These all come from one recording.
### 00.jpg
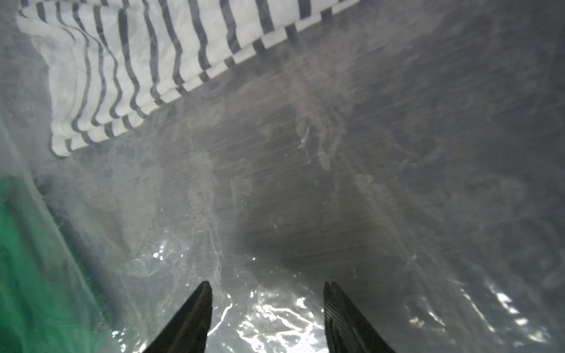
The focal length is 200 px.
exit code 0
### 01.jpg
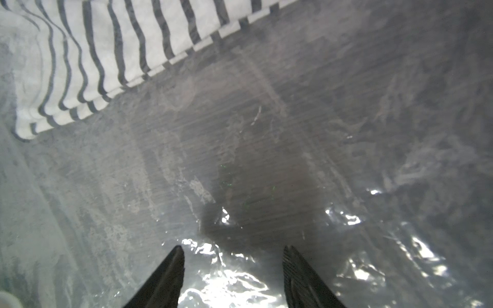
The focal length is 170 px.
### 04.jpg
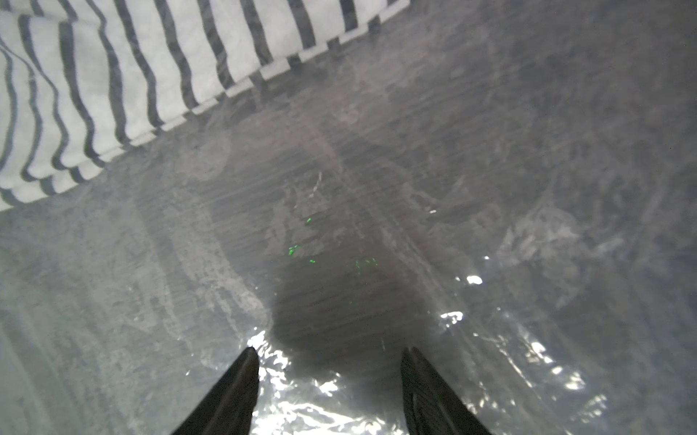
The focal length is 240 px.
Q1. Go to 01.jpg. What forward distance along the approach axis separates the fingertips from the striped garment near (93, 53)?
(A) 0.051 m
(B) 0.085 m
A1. (B) 0.085 m

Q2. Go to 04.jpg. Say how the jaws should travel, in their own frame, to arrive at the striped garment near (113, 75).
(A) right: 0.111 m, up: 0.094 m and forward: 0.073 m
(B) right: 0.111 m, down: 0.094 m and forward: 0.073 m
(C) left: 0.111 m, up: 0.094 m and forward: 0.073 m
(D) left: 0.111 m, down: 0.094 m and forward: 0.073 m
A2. (C) left: 0.111 m, up: 0.094 m and forward: 0.073 m

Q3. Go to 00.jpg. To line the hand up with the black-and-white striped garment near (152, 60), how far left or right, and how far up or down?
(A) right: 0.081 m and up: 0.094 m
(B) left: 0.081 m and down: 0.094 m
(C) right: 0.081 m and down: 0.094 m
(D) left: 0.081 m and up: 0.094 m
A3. (D) left: 0.081 m and up: 0.094 m

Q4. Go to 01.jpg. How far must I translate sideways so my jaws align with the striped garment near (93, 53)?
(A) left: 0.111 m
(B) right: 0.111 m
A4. (A) left: 0.111 m

